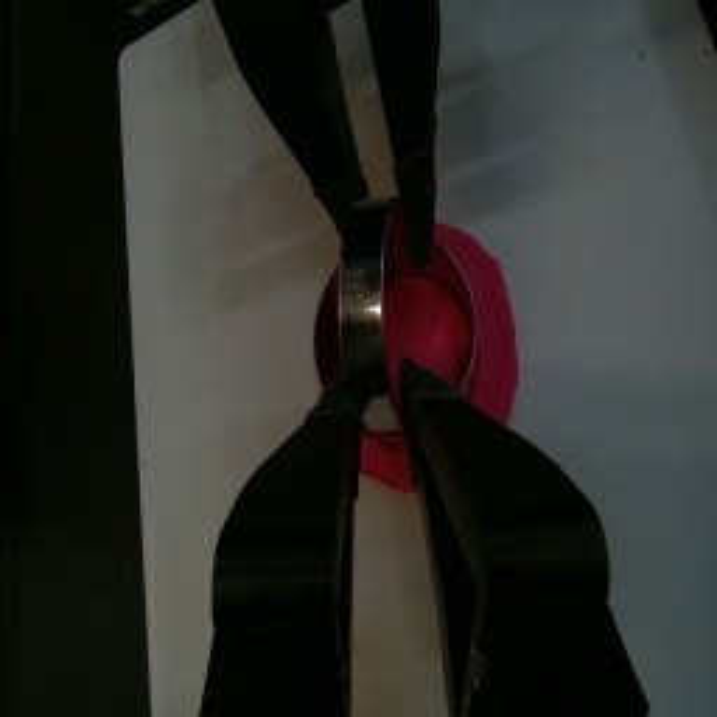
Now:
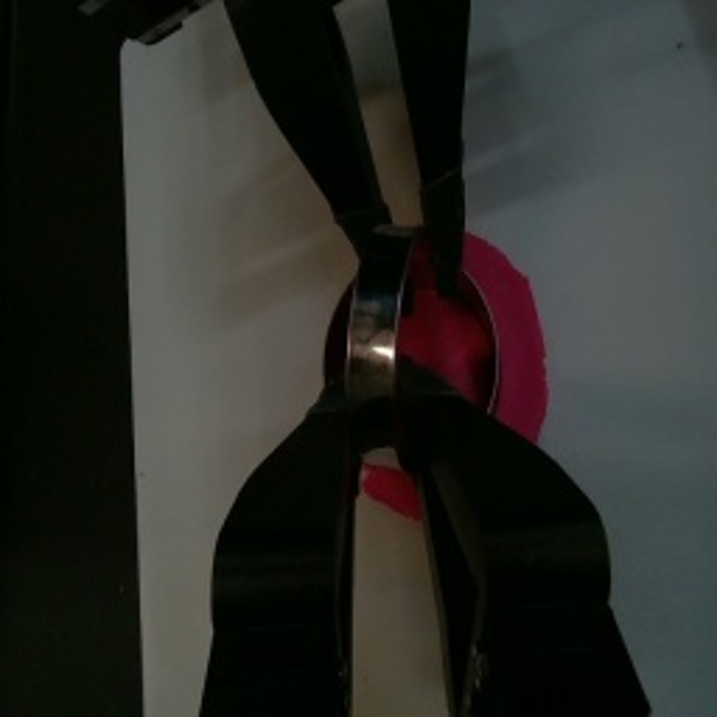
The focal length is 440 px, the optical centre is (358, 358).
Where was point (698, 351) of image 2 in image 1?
[672, 364]
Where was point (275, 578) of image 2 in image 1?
on the gripper
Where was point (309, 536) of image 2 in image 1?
on the gripper
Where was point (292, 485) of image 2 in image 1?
on the gripper
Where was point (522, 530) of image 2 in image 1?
on the gripper
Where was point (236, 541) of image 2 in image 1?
on the gripper
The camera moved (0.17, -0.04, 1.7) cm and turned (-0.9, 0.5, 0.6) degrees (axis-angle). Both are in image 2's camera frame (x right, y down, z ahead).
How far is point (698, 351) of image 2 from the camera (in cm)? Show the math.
In image 1: (672, 364)
Lens distortion: small
With the camera's turn undone = (672, 364) rotated by (0.9, -0.5, -0.6) degrees = (666, 354)
Shift in x = 666 - 698 = -32 px
Pixels from centre = 666 - 358 = 308 px
Depth = (focal length * move right - pixels from centre * move ahead) / shift = (440 * 0.17 - 308 * 1.7) / (-32) = (74.8 - 523.6) / (-32) = -448.8 / (-32) = 14.0 cm
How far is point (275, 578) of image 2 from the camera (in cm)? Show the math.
In image 1: it moves with the camera, so can't triangulate
Depth by eye ~ 7.0 cm
